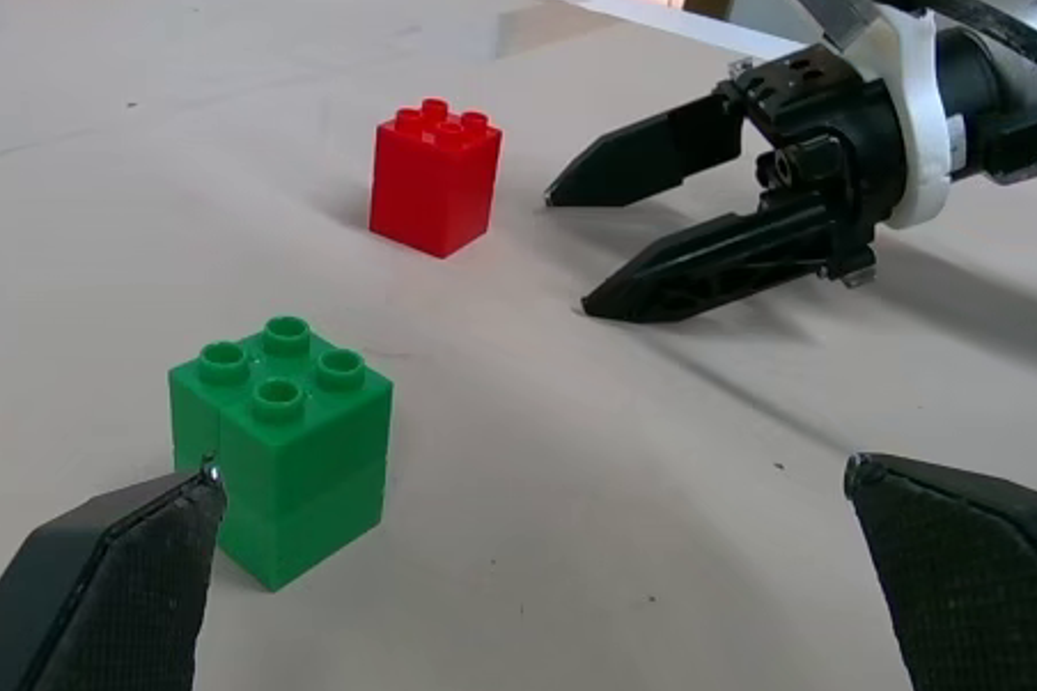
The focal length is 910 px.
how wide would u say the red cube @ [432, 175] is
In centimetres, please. approximately 4.1 centimetres
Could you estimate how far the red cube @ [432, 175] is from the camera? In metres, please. approximately 0.287 metres
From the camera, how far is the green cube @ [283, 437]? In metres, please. approximately 0.161 metres
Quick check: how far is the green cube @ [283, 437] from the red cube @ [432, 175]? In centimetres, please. approximately 15.3 centimetres
